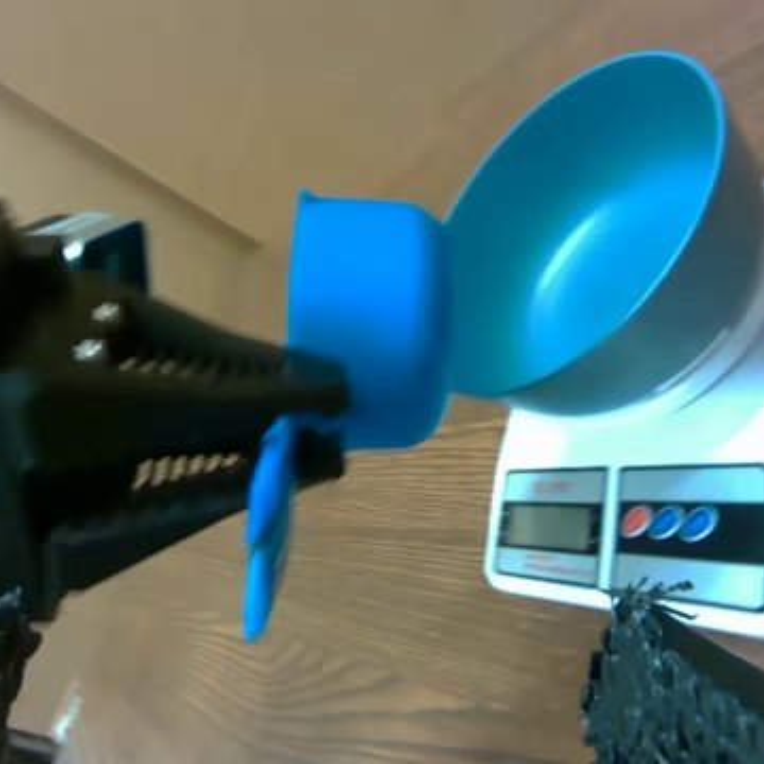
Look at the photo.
- the white scale near (654, 489) forward distance from tips along the approach axis: 0.179 m.
- left or right from the gripper to the white scale near (654, 489): Right.
